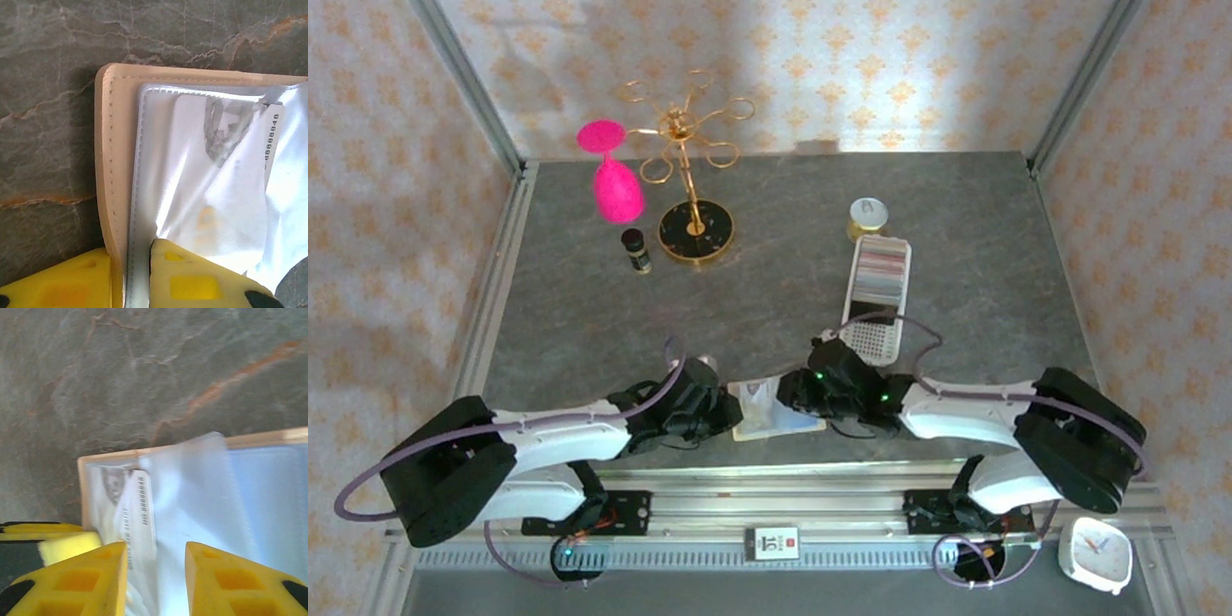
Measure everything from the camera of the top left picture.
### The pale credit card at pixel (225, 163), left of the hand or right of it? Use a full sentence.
Measured against the claw, the pale credit card at pixel (225, 163) lies right.

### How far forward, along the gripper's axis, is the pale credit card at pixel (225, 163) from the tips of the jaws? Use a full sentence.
Along the gripper's pointing direction, the pale credit card at pixel (225, 163) lies ahead of the fingertips by 2.1 centimetres.

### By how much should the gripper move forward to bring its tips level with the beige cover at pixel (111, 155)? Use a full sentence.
The fingertips would draw level with the beige cover at pixel (111, 155) after a forward move of 0.5 centimetres.

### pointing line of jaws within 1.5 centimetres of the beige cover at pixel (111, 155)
no

